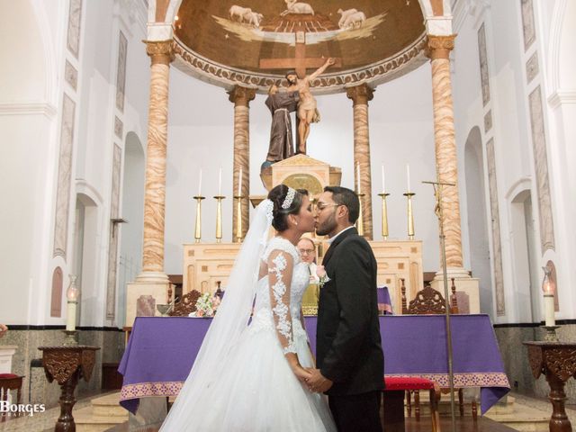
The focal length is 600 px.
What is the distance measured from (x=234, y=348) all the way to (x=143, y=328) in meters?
2.07

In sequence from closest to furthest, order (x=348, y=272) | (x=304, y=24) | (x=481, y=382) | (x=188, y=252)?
(x=348, y=272) → (x=481, y=382) → (x=188, y=252) → (x=304, y=24)

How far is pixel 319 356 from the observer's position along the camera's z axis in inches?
117

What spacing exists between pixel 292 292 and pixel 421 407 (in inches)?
180

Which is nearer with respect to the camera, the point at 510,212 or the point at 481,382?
the point at 481,382

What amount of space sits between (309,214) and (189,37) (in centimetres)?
914

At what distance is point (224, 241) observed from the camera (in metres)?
13.8

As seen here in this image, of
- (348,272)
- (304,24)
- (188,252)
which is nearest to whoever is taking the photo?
(348,272)

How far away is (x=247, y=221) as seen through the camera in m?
11.5

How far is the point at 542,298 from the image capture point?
873 centimetres

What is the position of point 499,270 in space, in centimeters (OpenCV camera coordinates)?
(374, 97, 1068)

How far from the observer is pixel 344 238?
2979mm

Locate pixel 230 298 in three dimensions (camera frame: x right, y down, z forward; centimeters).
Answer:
(-33, 48, 348)

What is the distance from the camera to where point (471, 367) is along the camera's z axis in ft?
16.0

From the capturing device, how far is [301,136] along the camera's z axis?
34.5ft

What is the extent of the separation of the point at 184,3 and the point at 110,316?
5.86 meters

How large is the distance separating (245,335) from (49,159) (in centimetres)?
597

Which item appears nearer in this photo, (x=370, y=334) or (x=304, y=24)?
(x=370, y=334)

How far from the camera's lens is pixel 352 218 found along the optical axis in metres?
3.05

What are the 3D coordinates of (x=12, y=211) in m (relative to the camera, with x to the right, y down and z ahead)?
(-3.66, -0.07, 8.00)

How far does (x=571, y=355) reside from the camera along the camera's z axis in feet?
15.6

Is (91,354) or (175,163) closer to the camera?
(91,354)

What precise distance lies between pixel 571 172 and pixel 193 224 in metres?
8.63
